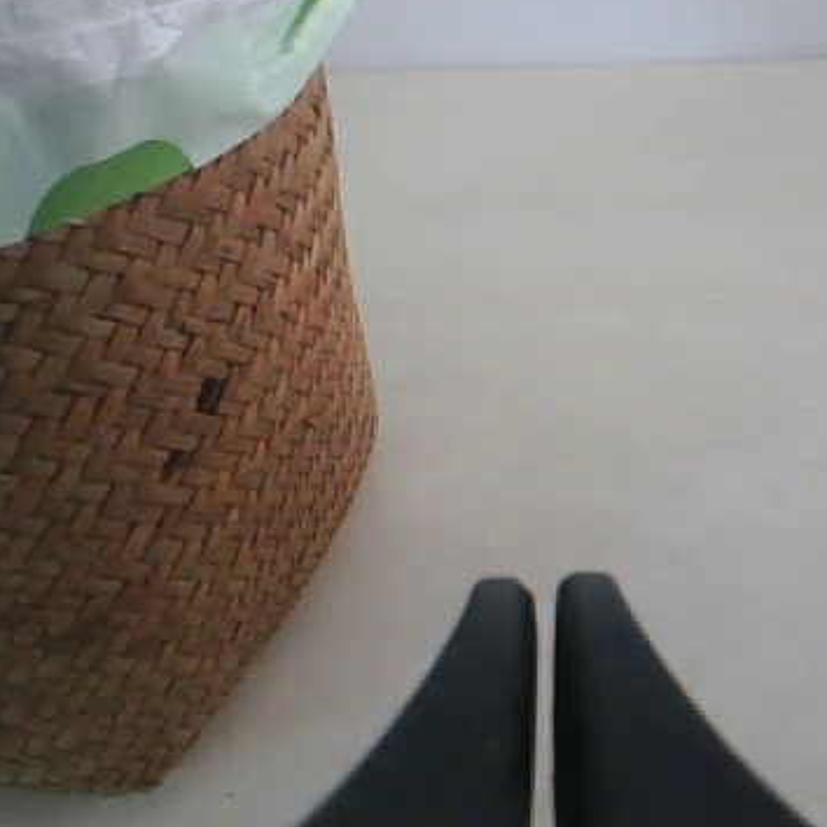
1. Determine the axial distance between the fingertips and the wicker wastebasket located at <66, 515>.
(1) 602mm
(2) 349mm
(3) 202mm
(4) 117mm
4
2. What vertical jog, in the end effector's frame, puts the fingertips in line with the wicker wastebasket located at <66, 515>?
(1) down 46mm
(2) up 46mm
1
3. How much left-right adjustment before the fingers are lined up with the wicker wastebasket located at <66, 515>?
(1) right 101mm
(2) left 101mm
2
